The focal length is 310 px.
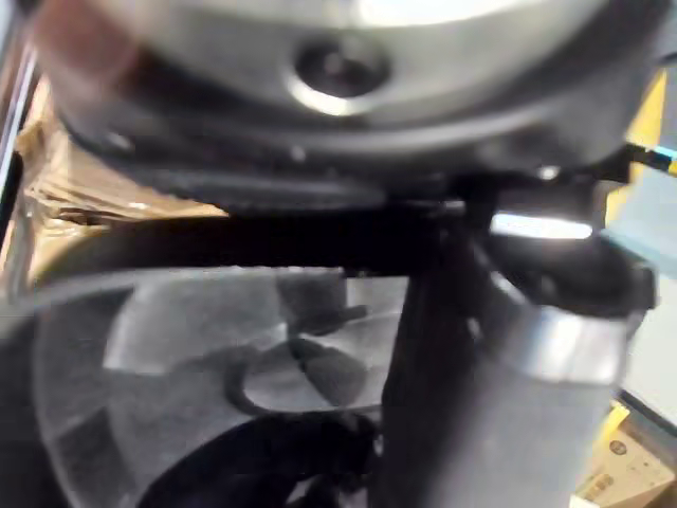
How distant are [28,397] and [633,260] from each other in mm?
111

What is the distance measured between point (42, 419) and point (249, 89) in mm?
81

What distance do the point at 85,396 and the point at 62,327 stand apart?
0.021m

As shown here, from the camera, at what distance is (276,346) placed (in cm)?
9.8

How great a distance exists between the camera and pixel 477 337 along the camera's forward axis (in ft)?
0.128

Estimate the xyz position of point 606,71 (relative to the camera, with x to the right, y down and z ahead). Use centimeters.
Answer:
(3.1, -2.5, 3.8)

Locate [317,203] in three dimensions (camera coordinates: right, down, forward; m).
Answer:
(-0.006, -0.012, 0.054)

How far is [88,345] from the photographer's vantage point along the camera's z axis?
2.91 inches

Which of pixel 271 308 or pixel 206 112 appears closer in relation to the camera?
pixel 206 112

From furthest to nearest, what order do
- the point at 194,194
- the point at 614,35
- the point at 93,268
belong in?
the point at 93,268 > the point at 194,194 > the point at 614,35

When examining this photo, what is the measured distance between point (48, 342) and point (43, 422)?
0.017 m

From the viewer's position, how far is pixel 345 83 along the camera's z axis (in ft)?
0.126

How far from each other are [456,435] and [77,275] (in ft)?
0.286

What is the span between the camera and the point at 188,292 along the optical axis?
0.084m

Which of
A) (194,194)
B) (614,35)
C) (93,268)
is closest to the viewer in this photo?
(614,35)

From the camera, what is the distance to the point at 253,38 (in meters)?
0.036

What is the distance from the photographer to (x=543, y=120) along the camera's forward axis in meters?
0.041

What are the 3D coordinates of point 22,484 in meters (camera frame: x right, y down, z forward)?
(-0.068, 0.044, 0.063)

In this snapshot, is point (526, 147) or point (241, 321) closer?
point (526, 147)

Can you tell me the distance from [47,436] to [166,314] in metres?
0.034

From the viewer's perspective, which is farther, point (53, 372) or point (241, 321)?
point (241, 321)

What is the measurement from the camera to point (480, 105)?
0.129ft

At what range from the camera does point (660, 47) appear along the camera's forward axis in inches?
1.43
